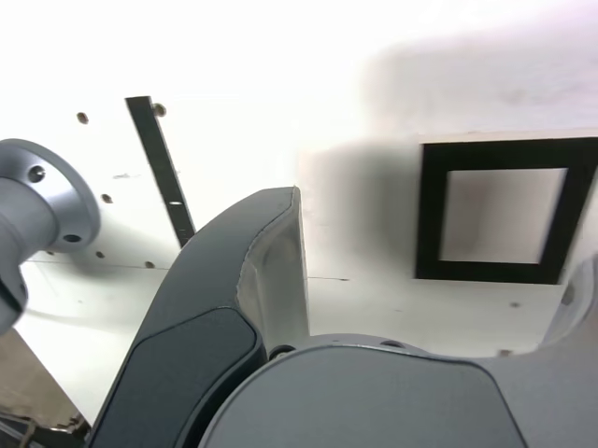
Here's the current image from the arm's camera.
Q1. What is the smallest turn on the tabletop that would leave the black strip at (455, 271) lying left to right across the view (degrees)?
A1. 7

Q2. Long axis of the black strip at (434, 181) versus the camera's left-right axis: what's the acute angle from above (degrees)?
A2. 82

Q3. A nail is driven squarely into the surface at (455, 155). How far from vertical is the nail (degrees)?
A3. 1

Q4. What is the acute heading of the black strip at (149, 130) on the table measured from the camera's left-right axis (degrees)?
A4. 82

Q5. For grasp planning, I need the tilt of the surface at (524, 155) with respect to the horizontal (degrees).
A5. 0

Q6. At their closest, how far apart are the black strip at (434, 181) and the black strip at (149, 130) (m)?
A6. 0.17

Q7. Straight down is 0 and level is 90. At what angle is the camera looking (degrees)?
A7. 36

